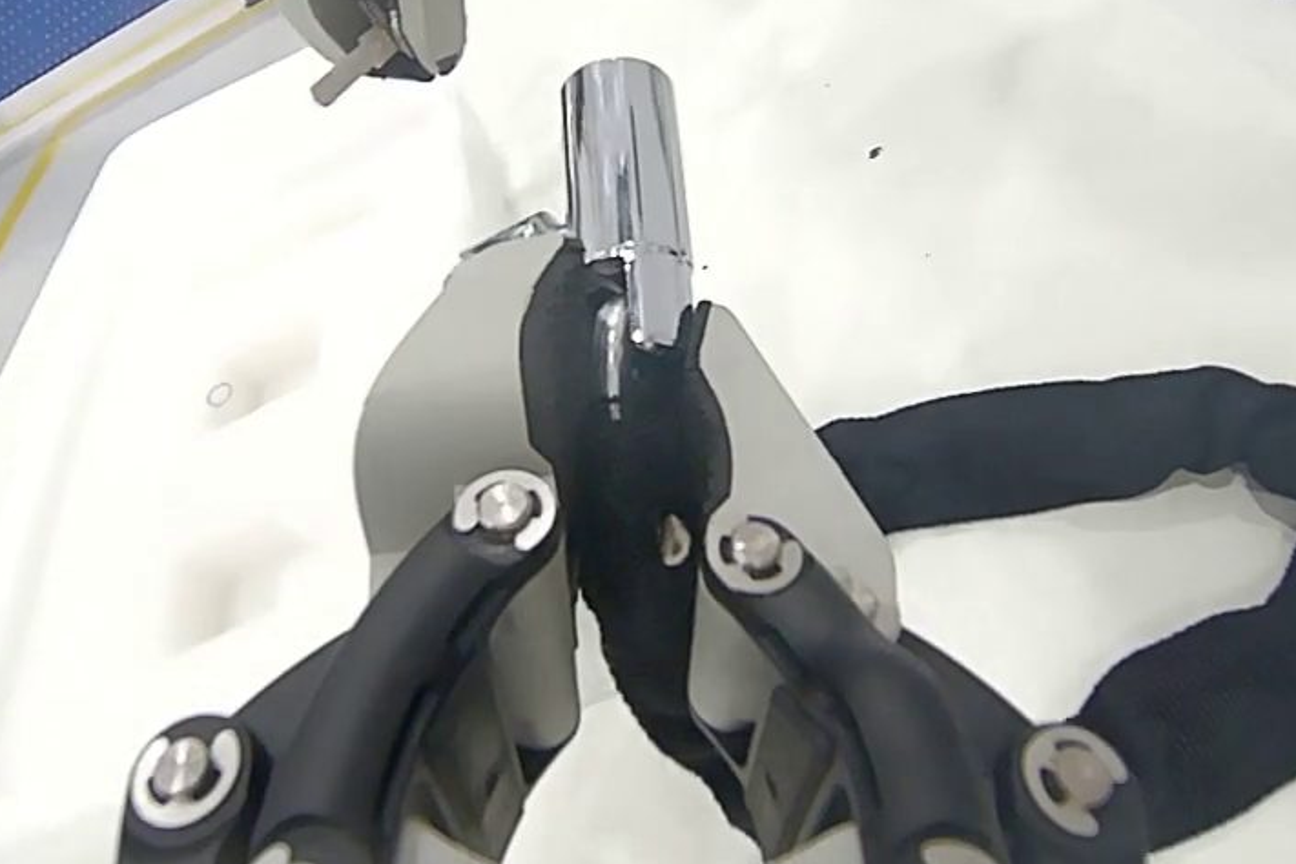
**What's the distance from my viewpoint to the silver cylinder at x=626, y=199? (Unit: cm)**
~12.4 centimeters.

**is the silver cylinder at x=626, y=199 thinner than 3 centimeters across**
Yes.

